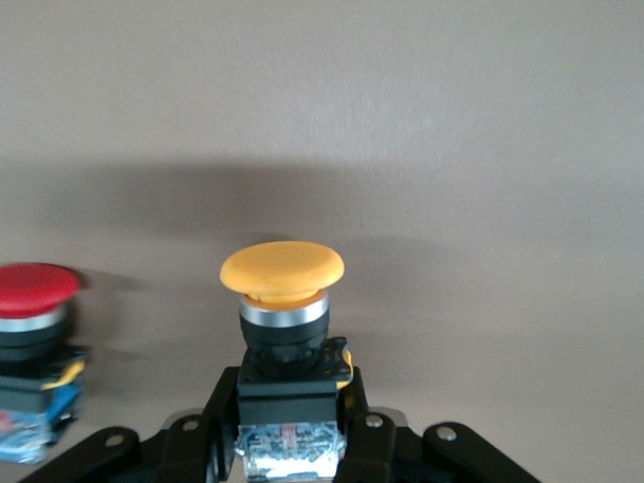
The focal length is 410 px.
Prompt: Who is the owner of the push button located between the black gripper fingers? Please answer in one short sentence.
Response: The owner of the push button cannot be determined from the photo.

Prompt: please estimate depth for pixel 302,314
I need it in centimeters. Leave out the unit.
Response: 12.7

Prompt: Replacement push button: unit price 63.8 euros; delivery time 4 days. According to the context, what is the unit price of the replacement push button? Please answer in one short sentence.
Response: The unit price of the replacement push button is 63.8 euros.

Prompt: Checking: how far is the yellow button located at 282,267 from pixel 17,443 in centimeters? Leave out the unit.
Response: 14.5

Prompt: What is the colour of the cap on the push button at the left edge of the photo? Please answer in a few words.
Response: Bright red

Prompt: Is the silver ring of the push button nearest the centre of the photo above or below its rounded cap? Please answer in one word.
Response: Below

